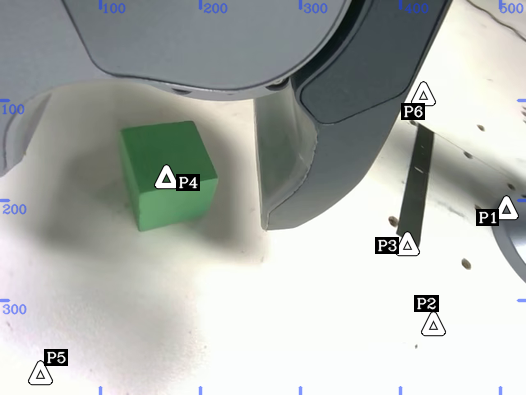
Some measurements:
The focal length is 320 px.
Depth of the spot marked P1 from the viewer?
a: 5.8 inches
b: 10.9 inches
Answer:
b
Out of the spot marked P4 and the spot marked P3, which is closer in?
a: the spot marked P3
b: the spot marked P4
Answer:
b
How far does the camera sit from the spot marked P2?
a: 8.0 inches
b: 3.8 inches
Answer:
a
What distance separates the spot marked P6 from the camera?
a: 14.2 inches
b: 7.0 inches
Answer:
a
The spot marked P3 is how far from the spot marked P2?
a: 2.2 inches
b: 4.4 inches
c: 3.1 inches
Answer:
a
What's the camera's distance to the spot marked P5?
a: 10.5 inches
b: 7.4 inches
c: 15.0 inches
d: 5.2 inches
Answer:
d
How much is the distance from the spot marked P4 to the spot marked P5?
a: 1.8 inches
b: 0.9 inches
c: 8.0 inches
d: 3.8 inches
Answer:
d
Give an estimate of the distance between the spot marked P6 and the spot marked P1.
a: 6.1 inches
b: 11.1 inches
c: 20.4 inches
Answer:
a
